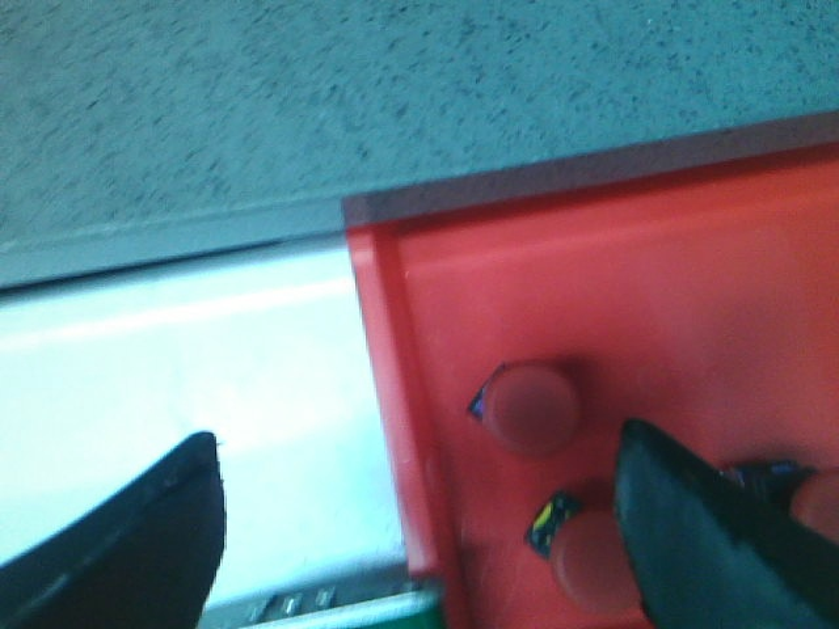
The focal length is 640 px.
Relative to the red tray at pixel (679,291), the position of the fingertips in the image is lower.
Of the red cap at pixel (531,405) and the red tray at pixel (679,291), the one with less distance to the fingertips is the red cap.
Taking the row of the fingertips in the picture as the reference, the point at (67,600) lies below it.
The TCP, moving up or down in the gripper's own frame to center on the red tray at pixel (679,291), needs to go 1.6 inches down.
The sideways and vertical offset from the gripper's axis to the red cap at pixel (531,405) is 1.6 inches right and 2.1 inches down.
